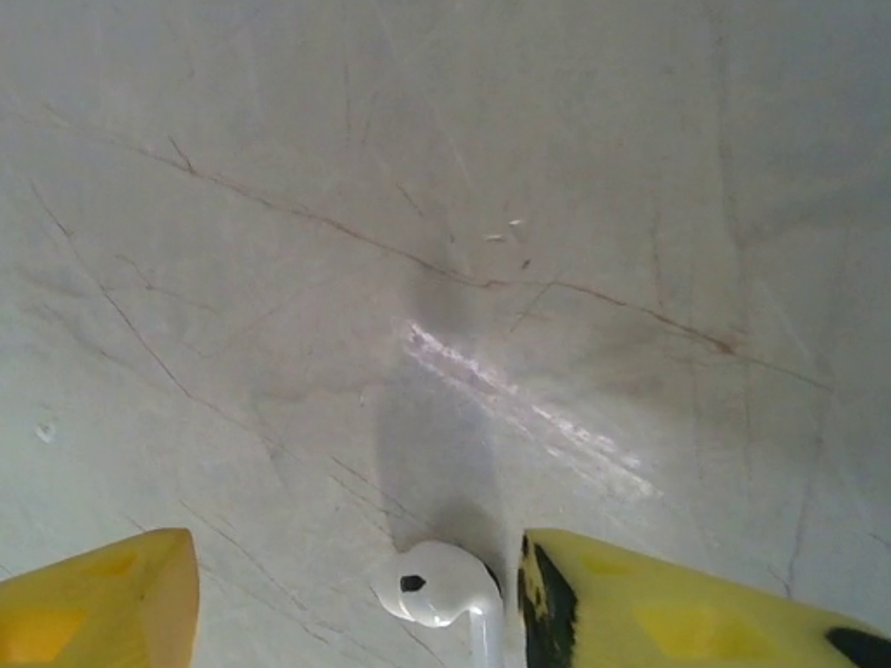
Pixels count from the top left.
So is the white earbud left of the fingers, or right of them?
right

Gripper-frame vertical error to the white earbud?
down 1.2 inches

Does the TCP fall short of the white earbud after 0.51 inches along its heading?
yes

